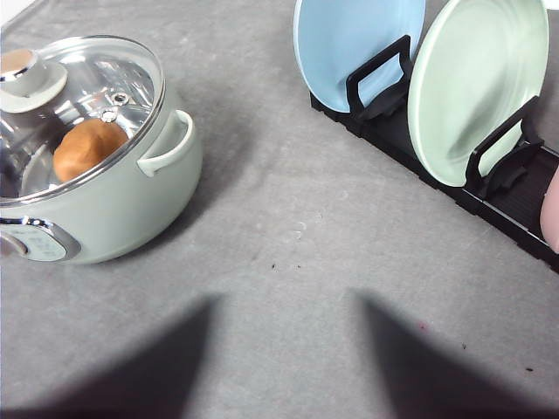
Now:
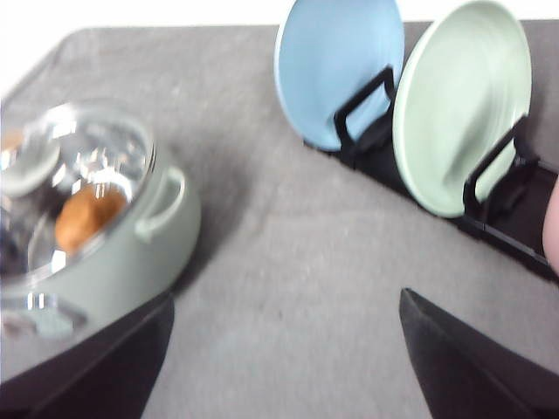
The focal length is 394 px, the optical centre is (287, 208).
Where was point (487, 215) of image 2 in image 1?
[487, 191]
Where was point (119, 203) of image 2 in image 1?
[121, 141]
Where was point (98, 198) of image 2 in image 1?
[100, 133]
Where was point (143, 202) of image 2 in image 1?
[148, 138]
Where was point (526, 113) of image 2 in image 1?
[537, 96]
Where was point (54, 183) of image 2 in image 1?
[57, 112]
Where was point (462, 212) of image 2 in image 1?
[463, 185]
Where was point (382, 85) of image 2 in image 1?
[397, 56]
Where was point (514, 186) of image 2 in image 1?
[514, 166]
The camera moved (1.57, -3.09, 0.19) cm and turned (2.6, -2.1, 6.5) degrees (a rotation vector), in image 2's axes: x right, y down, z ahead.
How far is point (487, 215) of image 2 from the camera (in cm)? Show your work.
In image 1: (487, 191)
Lens distortion: small
With the camera's turn undone = (487, 191) rotated by (-2.6, 2.1, -6.5) degrees = (503, 185)
Disparity in y = 185 - 215 = -30 px
Pixels from centre = 185 - 208 = -23 px
Depth = (focal length * move down - pixels from centre * move ahead) / disparity = (394 * (-3.09) - (-23) * 0.19) / (-30) = (-1217.46 - (-4.37)) / (-30) = -1213.09 / (-30) = 40.4 cm
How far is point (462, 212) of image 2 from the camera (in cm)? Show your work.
In image 1: (463, 185)
Lens distortion: small
With the camera's turn undone = (463, 185) rotated by (-2.6, 2.1, -6.5) degrees = (477, 182)
Disparity in y = 182 - 212 = -30 px
Pixels from centre = 182 - 208 = -26 px
Depth = (focal length * move down - pixels from centre * move ahead) / disparity = (394 * (-3.09) - (-26) * 0.19) / (-30) = (-1217.46 - (-4.94)) / (-30) = -1212.52 / (-30) = 40.4 cm
